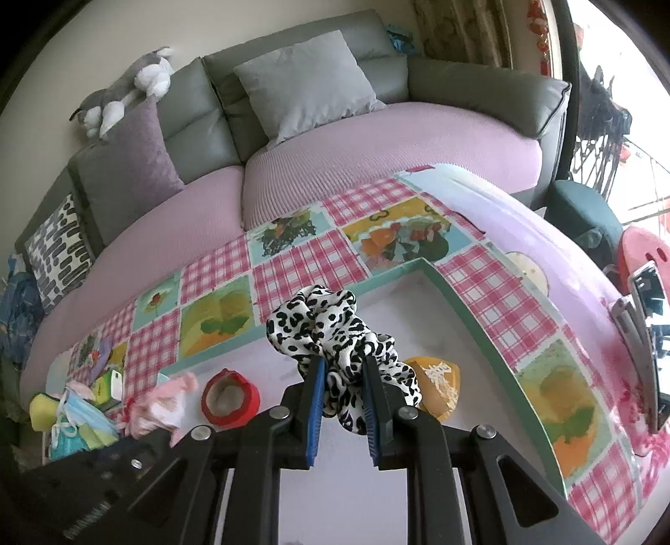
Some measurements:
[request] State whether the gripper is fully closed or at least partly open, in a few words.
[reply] Partly open
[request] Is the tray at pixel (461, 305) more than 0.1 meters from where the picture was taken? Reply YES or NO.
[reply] YES
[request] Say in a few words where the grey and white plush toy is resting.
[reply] On top of the sofa's backrest
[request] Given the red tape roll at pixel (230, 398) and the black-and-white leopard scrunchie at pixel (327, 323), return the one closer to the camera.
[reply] The black-and-white leopard scrunchie.
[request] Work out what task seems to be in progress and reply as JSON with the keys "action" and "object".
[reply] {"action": "picking up or placing", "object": "black-and-white spotted scrunchie"}
